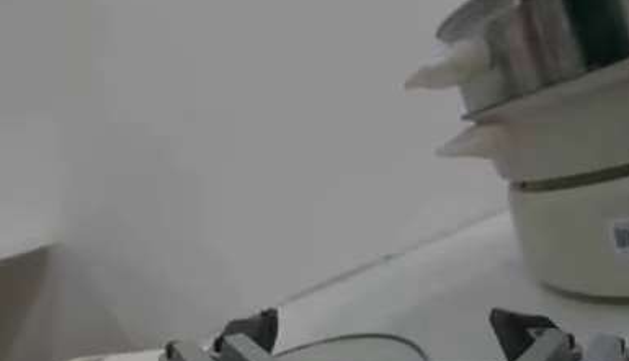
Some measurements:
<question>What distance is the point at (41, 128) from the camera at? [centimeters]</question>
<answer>73.6 cm</answer>
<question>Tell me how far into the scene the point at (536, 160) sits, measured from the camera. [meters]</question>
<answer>0.356 m</answer>
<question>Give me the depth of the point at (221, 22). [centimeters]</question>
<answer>73.0 cm</answer>
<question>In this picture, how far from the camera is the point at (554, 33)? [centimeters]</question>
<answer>31.1 cm</answer>
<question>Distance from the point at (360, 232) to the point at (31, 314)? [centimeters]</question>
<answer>45.8 cm</answer>
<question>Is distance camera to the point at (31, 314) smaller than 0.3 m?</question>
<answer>no</answer>
